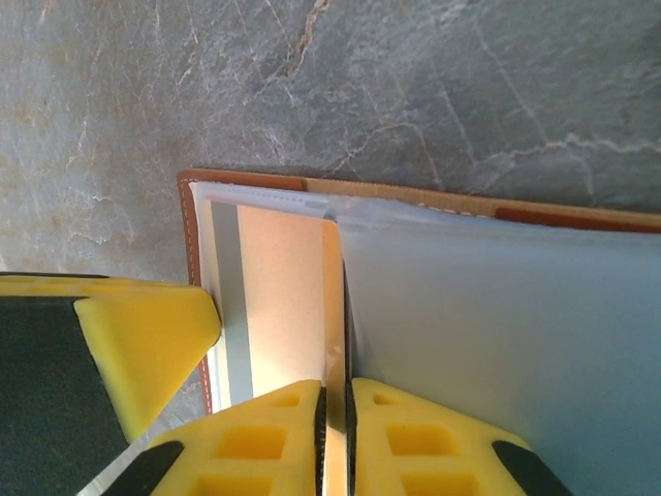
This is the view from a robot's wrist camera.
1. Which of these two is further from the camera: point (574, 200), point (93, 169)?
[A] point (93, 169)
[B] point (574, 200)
[A] point (93, 169)
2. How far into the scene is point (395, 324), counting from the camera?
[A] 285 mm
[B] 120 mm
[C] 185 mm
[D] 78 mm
[D] 78 mm
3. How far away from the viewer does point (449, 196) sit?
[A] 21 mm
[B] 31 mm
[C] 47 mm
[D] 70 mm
[D] 70 mm
